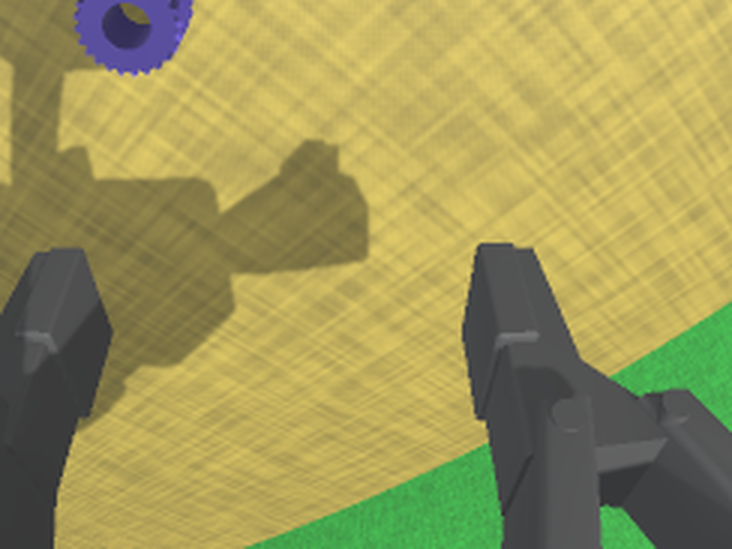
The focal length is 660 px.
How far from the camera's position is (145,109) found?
0.570 ft

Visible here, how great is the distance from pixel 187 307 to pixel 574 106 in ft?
0.483

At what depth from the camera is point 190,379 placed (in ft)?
0.861

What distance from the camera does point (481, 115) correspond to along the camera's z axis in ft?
0.589

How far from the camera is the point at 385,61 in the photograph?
167 mm

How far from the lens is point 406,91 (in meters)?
0.173

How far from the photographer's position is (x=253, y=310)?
9.18 inches

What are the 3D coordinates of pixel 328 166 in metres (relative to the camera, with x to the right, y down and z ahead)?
(-0.011, -0.031, 0.190)

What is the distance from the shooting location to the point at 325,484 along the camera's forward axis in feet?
1.076

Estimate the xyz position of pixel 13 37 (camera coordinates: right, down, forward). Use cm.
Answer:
(-9.6, -6.3, 15.5)

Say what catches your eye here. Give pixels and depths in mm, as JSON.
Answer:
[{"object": "gear", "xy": [124, 31], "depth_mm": 149}]

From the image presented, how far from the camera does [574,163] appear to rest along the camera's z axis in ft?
0.630
